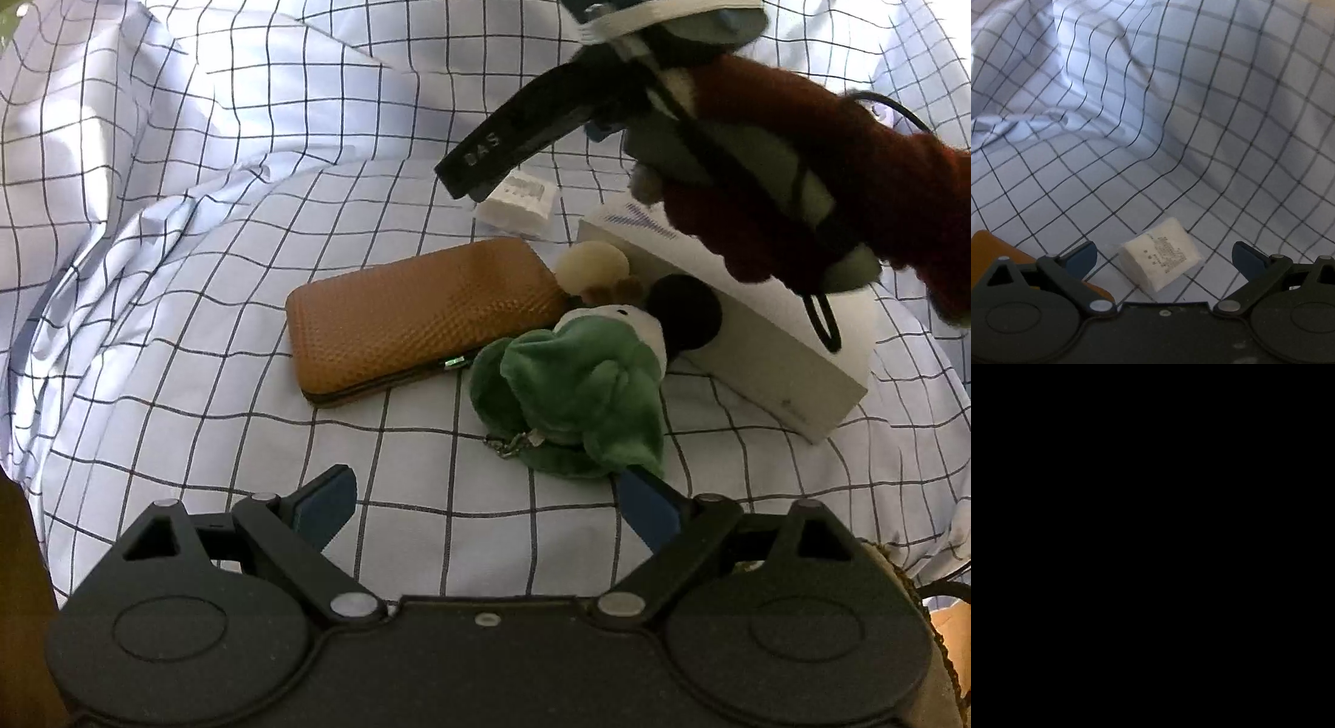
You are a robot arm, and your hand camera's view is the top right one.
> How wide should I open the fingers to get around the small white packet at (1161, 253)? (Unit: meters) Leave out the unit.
0.064
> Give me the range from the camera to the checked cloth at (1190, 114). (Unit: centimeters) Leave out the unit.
23.4
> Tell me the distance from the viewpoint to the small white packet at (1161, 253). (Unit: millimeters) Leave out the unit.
172
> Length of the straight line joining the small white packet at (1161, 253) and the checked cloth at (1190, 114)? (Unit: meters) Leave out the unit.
0.152
